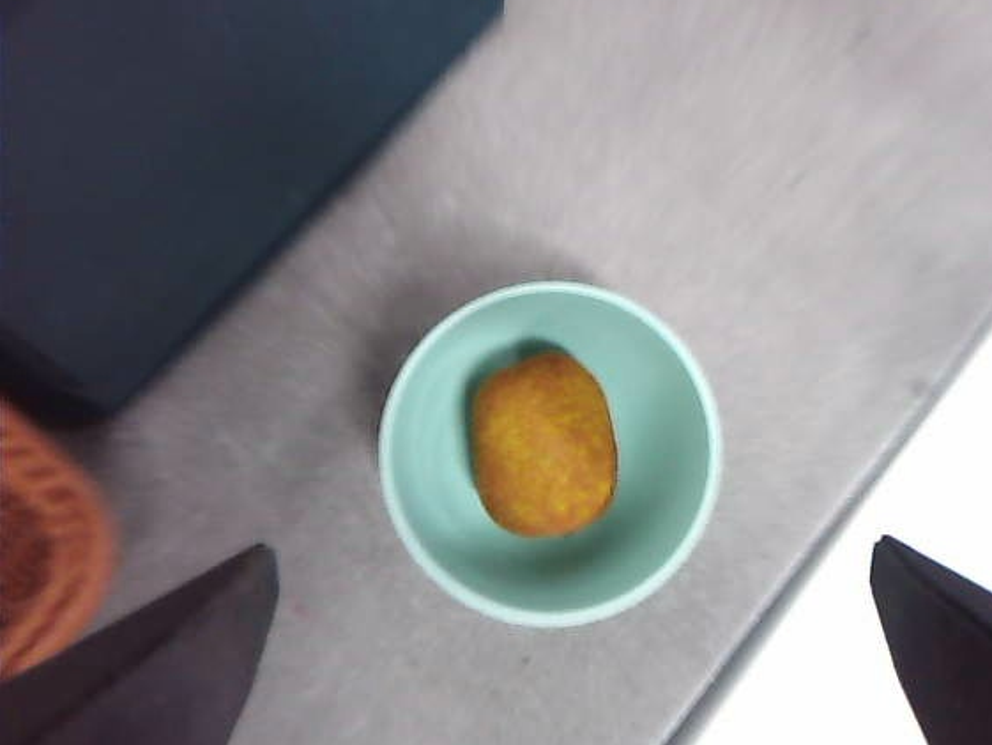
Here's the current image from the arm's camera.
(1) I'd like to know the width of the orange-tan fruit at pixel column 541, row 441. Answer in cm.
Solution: My estimate is 5.5 cm.
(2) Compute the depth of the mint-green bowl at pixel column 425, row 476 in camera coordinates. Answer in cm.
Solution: Its depth is about 30.7 cm.
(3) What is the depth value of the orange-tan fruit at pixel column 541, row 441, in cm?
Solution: 29.8 cm.
